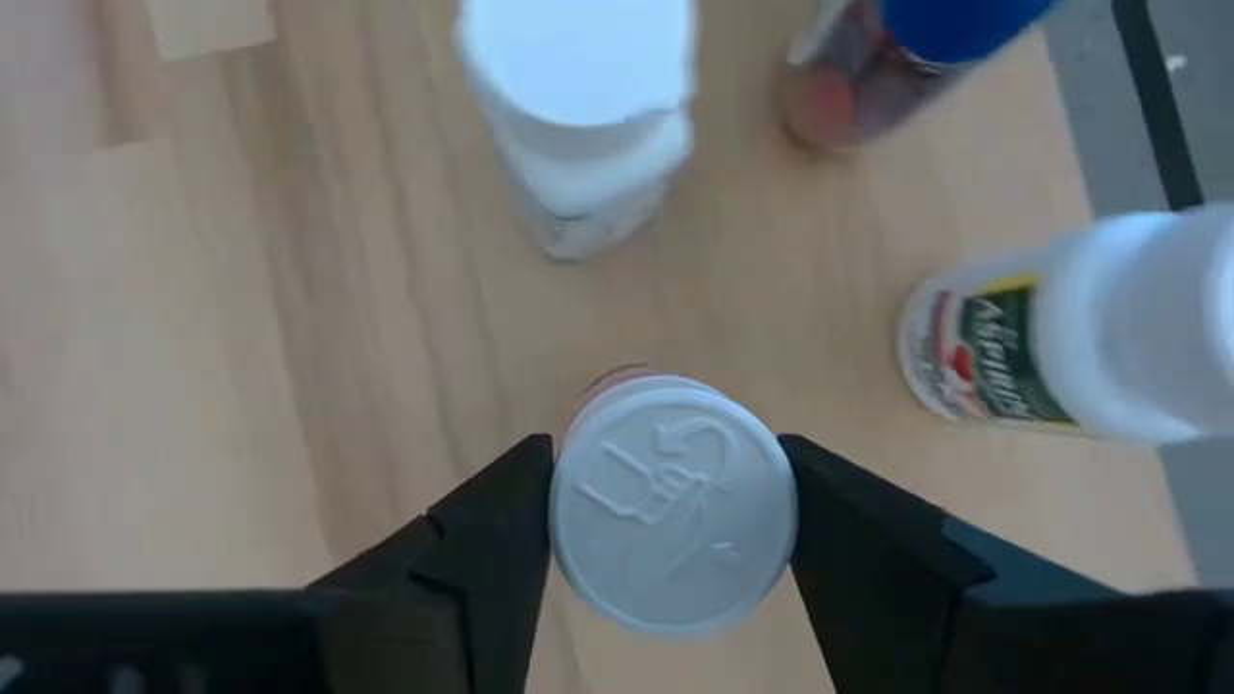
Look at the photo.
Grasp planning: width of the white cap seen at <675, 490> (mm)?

37 mm wide.

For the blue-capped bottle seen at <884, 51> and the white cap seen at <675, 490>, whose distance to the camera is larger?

Looks like the blue-capped bottle.

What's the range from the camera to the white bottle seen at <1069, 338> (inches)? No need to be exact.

It's about 5 in away.

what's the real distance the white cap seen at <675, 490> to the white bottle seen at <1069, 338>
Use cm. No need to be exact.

Around 10 cm.

